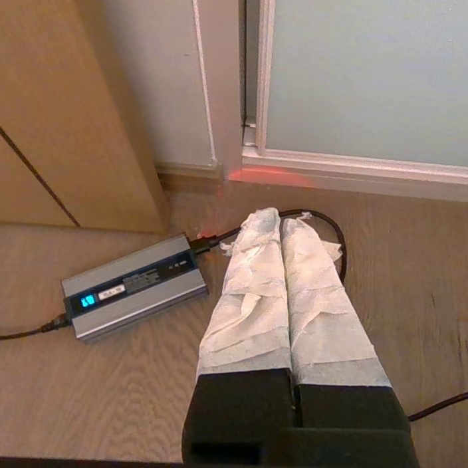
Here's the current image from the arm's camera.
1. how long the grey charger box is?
About 8.3 inches.
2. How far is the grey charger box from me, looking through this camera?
About 26.1 inches.
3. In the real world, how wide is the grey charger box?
About 4.0 inches.
